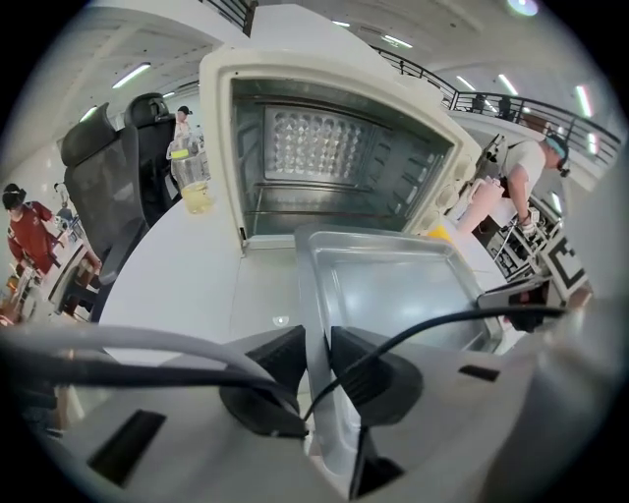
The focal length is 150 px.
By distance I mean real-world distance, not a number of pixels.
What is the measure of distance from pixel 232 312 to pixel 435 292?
0.280m

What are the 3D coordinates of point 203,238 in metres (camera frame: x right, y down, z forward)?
(-0.220, -0.029, 0.248)

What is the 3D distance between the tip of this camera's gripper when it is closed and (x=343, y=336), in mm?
25

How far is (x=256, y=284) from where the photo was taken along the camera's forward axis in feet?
0.677

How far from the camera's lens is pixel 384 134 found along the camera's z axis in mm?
305

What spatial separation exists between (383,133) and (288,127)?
0.246 metres

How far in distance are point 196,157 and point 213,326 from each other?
324 mm

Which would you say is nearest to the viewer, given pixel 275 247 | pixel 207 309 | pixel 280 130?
pixel 207 309

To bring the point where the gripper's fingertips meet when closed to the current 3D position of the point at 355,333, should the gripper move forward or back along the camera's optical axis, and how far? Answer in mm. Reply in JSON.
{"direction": "back", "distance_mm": 20}

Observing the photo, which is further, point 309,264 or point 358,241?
point 358,241

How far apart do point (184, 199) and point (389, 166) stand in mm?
510

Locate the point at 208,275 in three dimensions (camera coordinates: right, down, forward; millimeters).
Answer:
(-169, 35, 201)

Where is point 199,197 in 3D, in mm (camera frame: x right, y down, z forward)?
(-280, -132, 286)

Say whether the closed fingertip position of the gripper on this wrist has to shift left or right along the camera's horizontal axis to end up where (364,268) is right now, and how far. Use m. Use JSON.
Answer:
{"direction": "right", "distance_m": 0.049}

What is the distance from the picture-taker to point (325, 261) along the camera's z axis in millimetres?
168

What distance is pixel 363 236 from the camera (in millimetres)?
183

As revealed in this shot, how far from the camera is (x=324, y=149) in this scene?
0.356 m

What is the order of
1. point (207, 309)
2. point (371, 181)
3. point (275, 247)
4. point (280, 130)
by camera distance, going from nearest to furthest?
point (207, 309) → point (275, 247) → point (280, 130) → point (371, 181)

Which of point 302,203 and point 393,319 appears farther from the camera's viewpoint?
point 302,203

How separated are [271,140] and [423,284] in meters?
0.440

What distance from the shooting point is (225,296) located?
187mm

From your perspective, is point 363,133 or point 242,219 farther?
point 363,133

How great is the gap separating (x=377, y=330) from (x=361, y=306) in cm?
3.2

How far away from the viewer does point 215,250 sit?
23.3cm

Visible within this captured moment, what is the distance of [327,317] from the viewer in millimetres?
135

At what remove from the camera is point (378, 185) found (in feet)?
1.189

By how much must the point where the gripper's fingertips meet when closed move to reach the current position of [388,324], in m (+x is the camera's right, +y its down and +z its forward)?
(0.070, 0.024, 0.033)
